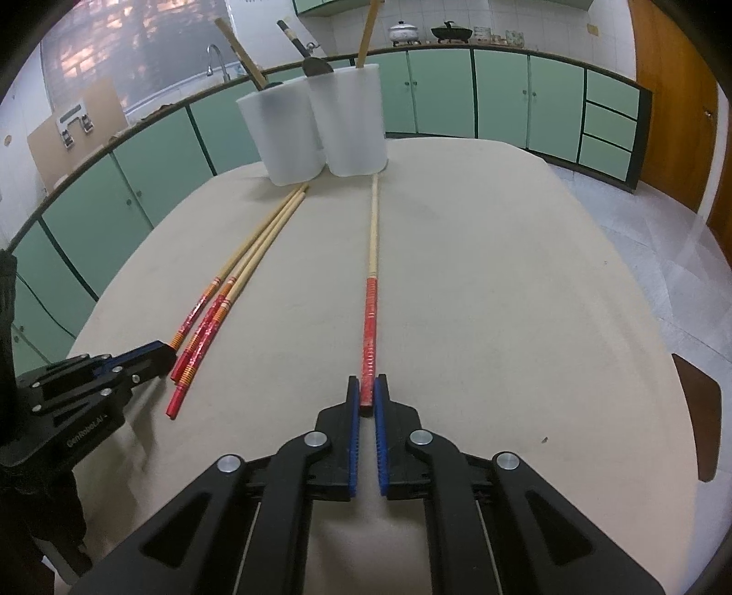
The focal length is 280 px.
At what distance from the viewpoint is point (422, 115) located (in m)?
1.677

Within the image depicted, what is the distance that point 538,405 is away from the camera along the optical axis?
10.3 centimetres

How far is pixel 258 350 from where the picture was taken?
15.0 centimetres

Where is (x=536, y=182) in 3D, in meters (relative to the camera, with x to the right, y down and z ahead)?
(0.176, -0.133, 0.228)

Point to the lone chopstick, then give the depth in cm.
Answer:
[371, 294], 15.9 cm

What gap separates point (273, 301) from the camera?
0.175m

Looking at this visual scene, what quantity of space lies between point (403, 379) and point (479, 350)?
40mm

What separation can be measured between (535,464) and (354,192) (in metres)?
0.257

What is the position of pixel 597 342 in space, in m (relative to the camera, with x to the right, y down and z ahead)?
(0.126, 0.016, 0.114)

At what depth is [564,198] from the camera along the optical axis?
0.670 feet

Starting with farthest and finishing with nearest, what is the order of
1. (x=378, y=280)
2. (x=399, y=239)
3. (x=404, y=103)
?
(x=404, y=103)
(x=399, y=239)
(x=378, y=280)

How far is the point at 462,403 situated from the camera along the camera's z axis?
11.2 cm

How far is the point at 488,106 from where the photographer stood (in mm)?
1354

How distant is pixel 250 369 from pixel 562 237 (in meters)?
0.231

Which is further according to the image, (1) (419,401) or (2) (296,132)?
(2) (296,132)

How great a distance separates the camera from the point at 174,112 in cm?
83.3

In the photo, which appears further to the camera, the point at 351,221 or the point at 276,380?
the point at 351,221

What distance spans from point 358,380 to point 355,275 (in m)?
0.078
